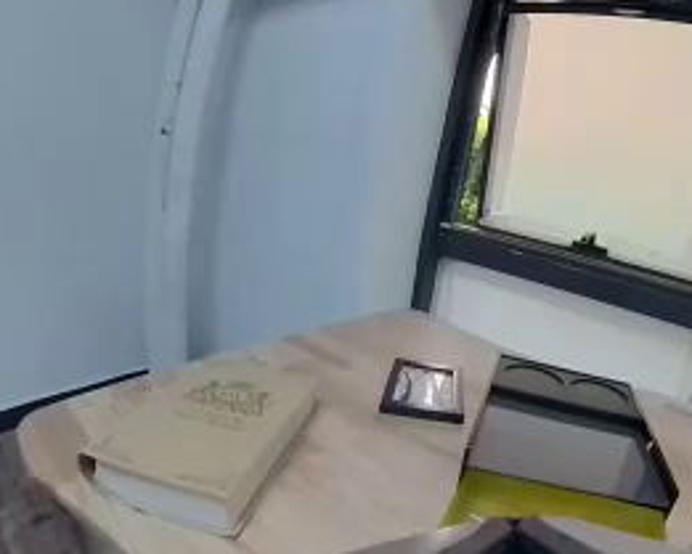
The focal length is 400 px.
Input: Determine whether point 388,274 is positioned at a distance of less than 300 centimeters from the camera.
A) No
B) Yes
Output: B
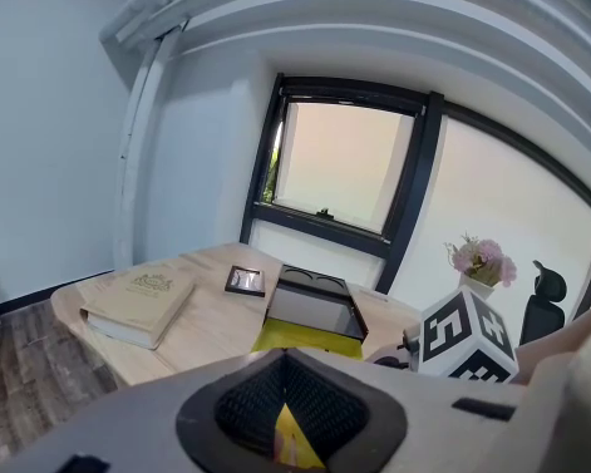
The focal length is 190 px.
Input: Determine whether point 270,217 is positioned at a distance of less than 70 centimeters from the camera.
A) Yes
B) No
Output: B
